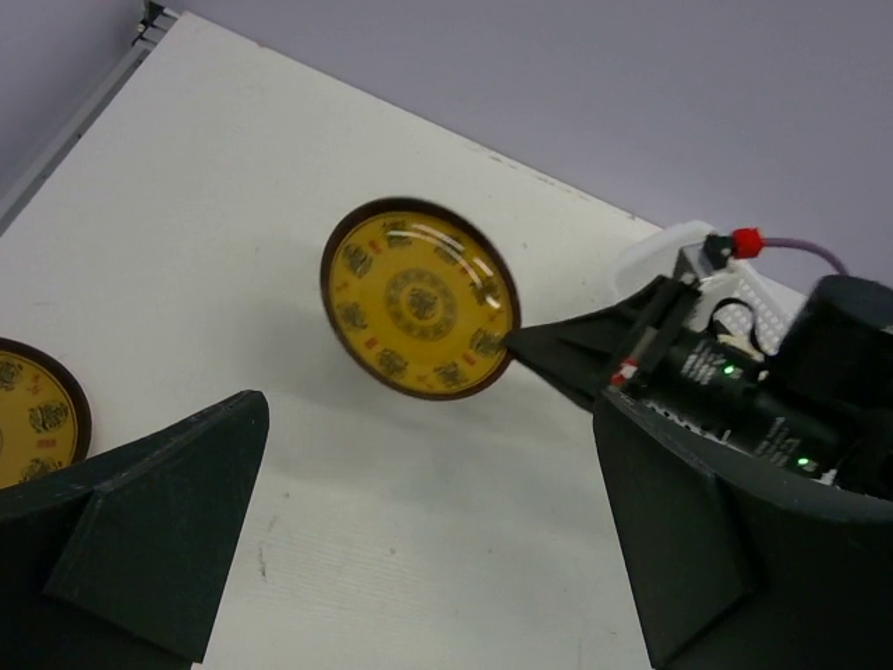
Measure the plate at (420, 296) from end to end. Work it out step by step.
Physical span ≈ 14.5 cm
Opposite edges: (342, 221), (497, 376)
Span in the image = √((497 − 342)² + (376 − 221)²) = 219 px
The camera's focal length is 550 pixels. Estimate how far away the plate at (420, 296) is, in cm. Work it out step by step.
Distance = focal length × physical span ÷ span in the image = 550 × 14.5 ÷ 219 = 36.4 cm
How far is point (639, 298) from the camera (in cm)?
35.8
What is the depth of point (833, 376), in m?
0.28
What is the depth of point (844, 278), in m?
0.28
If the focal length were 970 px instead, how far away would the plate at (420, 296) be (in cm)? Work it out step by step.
Distance = focal length × physical span ÷ span in the image = 970 × 14.5 ÷ 219 = 64.2 cm
